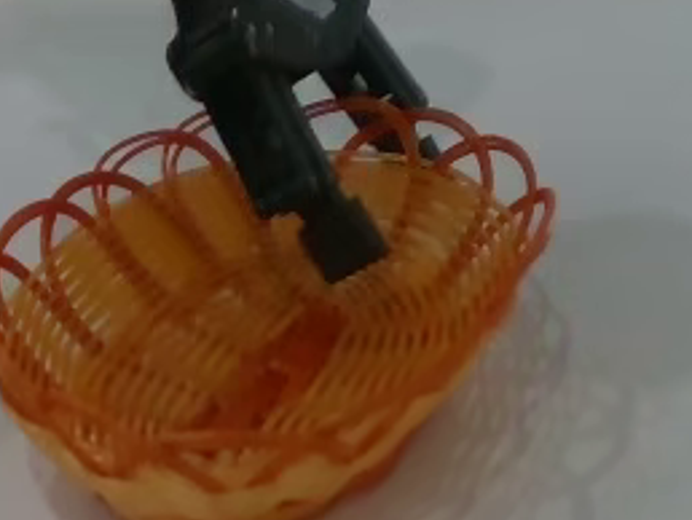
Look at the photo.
Estimate depth: the spot at pixel (612, 320). [m]
0.450
Quick one: depth of the spot at pixel (628, 105)? [m]
0.586
What is the true 3D distance from the spot at pixel (221, 290) to the spot at pixel (653, 304)? [m]
0.119
Is the spot at pixel (97, 322) more in the foreground than the spot at pixel (591, 202)? (yes/no)
yes
I need to know which is nearer the camera, the spot at pixel (564, 95) or the spot at pixel (221, 290).
spot at pixel (221, 290)
Give the depth of the spot at pixel (653, 304) relative to the camera. [m]
0.457
Tell me the distance between the spot at pixel (97, 322) and the spot at pixel (564, 95). [m]
0.243
